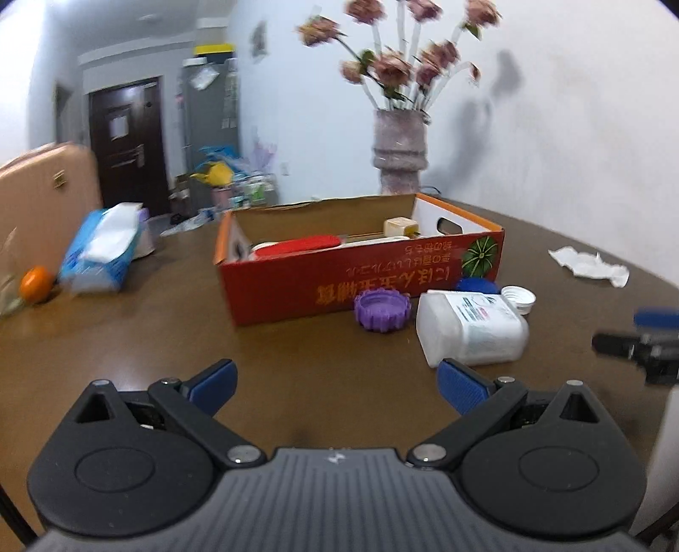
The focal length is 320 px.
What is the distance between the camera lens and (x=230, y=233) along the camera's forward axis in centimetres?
38.2

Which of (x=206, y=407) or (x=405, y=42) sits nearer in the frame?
(x=206, y=407)

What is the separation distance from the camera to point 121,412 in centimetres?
6.7

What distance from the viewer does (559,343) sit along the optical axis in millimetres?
257

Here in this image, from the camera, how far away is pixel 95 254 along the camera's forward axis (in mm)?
343

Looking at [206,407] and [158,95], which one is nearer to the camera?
[206,407]

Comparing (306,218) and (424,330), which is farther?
(306,218)

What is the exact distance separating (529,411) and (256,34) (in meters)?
2.748

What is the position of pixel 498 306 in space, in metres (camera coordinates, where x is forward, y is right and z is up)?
(0.246, 0.137, -0.020)

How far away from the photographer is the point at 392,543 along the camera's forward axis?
1.40 inches

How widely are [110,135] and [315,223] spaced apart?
4623mm

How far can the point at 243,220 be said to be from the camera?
474 millimetres

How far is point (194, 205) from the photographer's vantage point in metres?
2.894

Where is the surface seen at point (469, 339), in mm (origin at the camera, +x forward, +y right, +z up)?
(220, 97, -42)

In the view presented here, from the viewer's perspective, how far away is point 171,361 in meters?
0.255

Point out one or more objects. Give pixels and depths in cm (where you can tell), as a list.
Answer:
- blue tissue pack (101, 254): 34.7 cm
- red cardboard box (364, 271): 31.2 cm
- white cap (518, 297): 31.0 cm
- brown table (169, 339): 28.4 cm
- blue lid (477, 285)
- small cream block (399, 226): 49.1 cm

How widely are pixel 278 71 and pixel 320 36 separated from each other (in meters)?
1.612

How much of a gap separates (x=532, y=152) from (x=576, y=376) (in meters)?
0.589
